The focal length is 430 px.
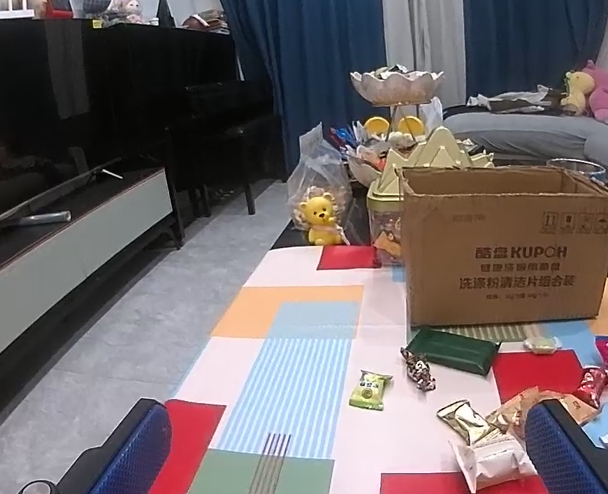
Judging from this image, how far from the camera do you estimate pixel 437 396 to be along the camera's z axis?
35.8cm

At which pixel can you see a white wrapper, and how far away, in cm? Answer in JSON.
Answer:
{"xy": [493, 462], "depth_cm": 24.8}

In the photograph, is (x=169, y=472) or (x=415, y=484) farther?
(x=169, y=472)

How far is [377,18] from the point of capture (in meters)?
2.544

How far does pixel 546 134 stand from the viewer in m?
1.868

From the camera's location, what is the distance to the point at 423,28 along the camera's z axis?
2519 mm

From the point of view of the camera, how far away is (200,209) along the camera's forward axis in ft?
8.122

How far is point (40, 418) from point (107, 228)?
0.737 m

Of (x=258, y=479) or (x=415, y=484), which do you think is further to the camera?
(x=258, y=479)

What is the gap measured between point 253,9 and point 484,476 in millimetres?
3086

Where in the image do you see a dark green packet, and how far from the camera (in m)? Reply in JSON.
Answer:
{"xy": [455, 351], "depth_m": 0.400}

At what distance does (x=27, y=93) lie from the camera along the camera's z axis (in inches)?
52.44

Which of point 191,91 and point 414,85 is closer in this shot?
point 414,85

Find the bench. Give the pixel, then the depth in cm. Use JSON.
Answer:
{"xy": [284, 476], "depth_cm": 29.8}

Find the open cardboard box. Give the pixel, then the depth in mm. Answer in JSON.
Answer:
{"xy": [507, 253], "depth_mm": 403}

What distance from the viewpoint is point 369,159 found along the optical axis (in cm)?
76.6

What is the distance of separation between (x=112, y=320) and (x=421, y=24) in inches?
98.96

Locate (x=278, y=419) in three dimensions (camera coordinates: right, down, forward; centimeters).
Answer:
(-2.5, 15.3, 36.2)

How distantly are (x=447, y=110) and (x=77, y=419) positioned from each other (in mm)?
2430

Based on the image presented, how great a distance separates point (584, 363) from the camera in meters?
0.355

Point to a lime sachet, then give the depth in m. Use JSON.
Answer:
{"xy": [371, 389], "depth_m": 0.365}

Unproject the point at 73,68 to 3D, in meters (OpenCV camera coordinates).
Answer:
(-1.016, -0.783, 1.563)
